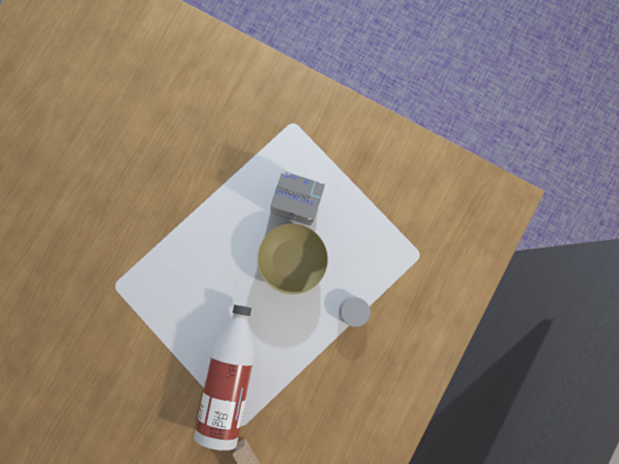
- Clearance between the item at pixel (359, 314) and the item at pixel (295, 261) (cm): 5.4 centimeters
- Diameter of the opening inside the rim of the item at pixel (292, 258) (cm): 11.3 centimeters
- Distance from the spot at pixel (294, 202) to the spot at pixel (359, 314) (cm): 21.5 centimeters
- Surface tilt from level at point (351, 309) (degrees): 0°
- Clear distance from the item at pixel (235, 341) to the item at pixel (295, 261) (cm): 4.6 centimeters
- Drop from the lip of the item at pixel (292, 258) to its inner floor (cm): 3.4 centimeters
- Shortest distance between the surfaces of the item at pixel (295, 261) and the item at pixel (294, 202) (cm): 0.7 centimeters
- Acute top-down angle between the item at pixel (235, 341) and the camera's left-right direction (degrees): 79°
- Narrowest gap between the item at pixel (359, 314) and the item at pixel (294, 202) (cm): 13.8 centimeters
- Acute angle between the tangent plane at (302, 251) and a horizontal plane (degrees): 1°
